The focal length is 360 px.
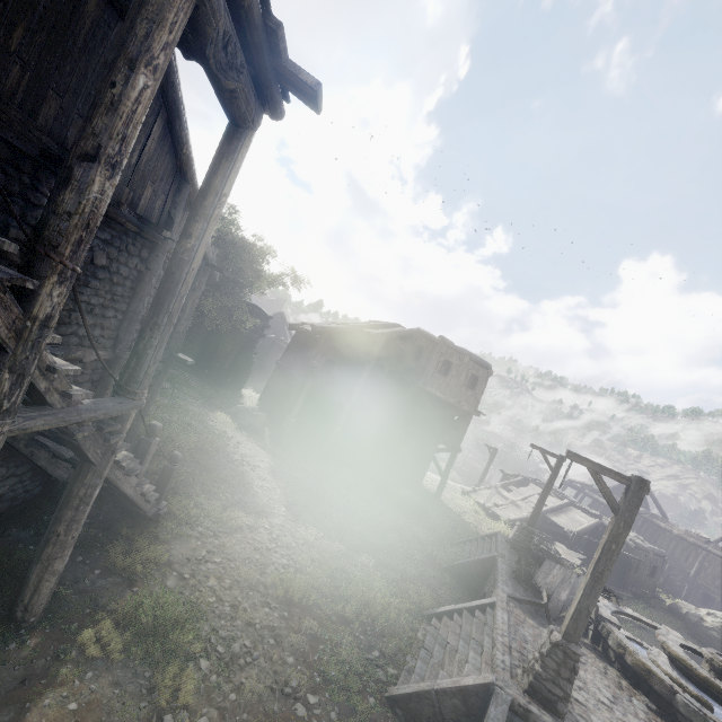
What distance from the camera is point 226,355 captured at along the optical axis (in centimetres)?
2775

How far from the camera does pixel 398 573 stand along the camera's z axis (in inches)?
480

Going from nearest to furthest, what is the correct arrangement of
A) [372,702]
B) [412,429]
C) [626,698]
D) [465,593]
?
1. [372,702]
2. [626,698]
3. [465,593]
4. [412,429]

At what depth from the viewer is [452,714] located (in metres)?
6.94

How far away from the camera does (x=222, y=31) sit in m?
4.16

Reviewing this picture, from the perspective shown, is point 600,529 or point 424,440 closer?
point 424,440

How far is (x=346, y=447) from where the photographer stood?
2372 cm

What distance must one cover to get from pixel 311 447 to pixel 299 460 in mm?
2860

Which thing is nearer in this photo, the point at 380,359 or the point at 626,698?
the point at 626,698

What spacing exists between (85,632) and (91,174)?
269 inches

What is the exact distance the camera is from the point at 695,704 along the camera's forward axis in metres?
8.27

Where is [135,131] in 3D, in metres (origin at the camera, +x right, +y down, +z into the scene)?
(-2.28, -2.32, 3.65)

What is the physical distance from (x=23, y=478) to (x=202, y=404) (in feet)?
40.7

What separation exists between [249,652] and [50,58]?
9.98 metres

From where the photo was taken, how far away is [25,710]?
4.66 metres

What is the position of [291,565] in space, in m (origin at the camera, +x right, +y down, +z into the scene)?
(-1.96, 5.80, 10.22)

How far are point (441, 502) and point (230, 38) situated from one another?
84.8 feet

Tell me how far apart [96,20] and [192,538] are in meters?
10.3

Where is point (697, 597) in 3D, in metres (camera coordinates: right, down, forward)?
(26.85, 18.84, 28.78)

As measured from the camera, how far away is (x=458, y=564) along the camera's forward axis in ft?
47.7

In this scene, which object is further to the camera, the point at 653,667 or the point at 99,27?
the point at 653,667

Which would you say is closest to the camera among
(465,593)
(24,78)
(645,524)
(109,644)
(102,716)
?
(24,78)

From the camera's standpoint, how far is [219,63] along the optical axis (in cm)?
455
